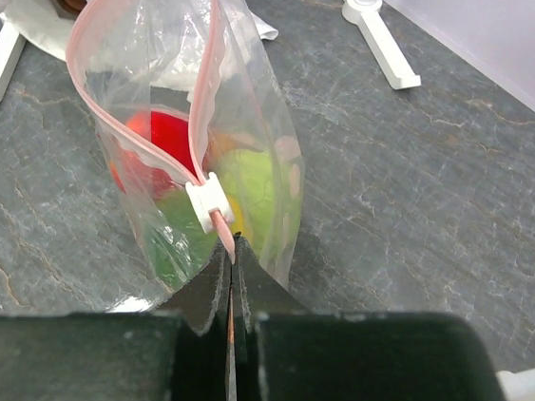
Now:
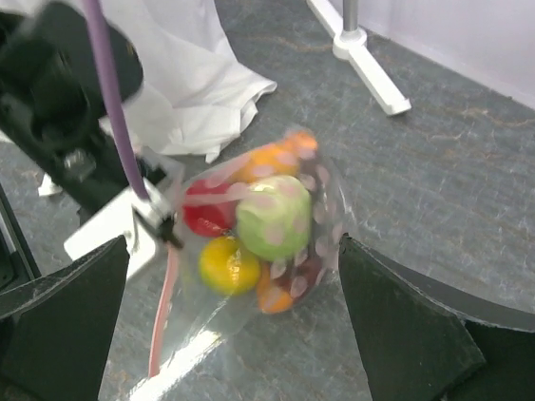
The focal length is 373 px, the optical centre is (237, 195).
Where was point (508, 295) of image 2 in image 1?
[498, 292]
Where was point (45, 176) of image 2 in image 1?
out of view
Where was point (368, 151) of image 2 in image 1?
[369, 122]
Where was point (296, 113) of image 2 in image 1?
[295, 68]
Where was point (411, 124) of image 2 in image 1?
[416, 104]
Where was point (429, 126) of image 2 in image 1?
[434, 109]
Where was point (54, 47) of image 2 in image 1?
moved
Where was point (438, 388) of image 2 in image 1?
on the gripper
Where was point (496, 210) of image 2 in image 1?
[492, 205]
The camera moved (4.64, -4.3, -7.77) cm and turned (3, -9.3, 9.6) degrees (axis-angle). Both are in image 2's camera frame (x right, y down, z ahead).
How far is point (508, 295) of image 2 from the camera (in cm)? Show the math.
In image 1: (498, 292)
Lens distortion: small
Corrected for the turn = (498, 292) rotated by (-3, 9.3, -9.6) degrees = (623, 271)
Shift in x = 623 - 508 = 115 px
Pixels from centre = 623 - 237 = 386 px
Depth = (focal length * move right - pixels from centre * move ahead) / shift = (373 * 4.64 - 386 * (-7.77)) / 115 = (1730.72 - (-2999.22)) / 115 = 4729.94 / 115 = 41.1 cm
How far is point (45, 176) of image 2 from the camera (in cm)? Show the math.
In image 1: out of view, so can't triangulate
Depth ≈ 64.1 cm
